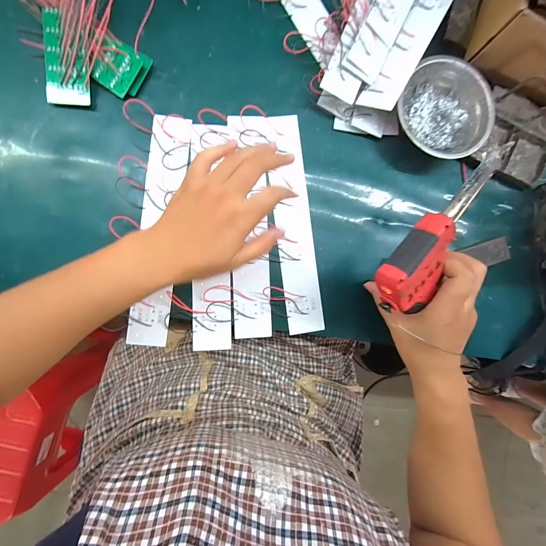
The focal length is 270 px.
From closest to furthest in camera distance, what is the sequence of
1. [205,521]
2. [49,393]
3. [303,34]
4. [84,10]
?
[205,521]
[84,10]
[303,34]
[49,393]

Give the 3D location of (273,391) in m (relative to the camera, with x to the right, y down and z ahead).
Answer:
(0.001, 0.158, 0.363)

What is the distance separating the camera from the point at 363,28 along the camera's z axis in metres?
0.33

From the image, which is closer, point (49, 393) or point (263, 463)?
point (263, 463)

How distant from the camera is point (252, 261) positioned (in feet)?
1.13

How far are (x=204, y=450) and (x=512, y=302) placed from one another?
44.4 centimetres

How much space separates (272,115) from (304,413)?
0.38 m

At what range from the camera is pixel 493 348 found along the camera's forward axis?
0.39m

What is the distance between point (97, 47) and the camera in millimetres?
312

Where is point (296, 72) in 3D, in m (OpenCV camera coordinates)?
(0.031, -0.261, 0.354)

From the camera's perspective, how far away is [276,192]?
0.813ft

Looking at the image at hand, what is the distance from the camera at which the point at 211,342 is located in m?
0.34

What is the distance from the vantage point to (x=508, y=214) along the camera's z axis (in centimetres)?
38.3

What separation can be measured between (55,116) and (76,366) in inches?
21.42

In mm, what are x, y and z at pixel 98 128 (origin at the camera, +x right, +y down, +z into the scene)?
(-210, -174, 327)

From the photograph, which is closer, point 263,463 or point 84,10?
point 263,463

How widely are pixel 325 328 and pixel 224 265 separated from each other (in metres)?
0.17

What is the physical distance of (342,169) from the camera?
361 mm

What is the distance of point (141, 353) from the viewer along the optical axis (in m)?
0.42

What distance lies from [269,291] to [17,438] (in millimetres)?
576

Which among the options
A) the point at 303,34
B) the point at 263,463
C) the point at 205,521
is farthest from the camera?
the point at 303,34

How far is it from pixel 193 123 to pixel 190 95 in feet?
0.12

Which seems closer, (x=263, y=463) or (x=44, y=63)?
(x=263, y=463)
